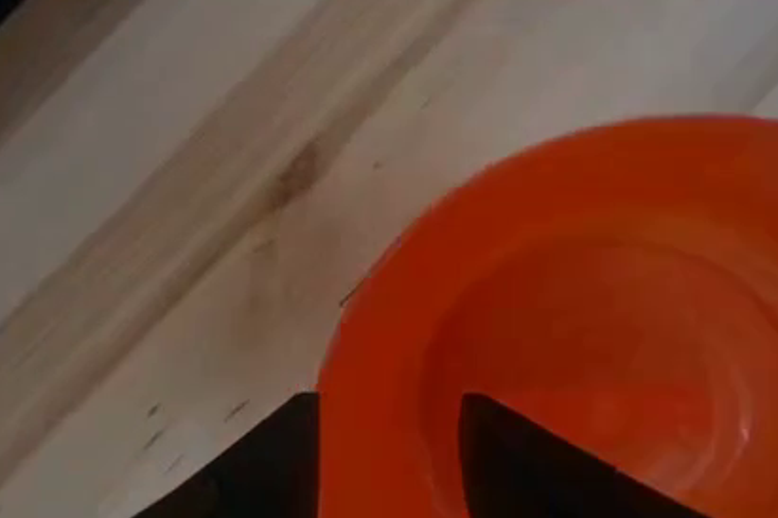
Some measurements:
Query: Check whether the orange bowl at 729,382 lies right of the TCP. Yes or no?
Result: Yes.
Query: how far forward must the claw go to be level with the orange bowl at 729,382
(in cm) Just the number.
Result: 3.4
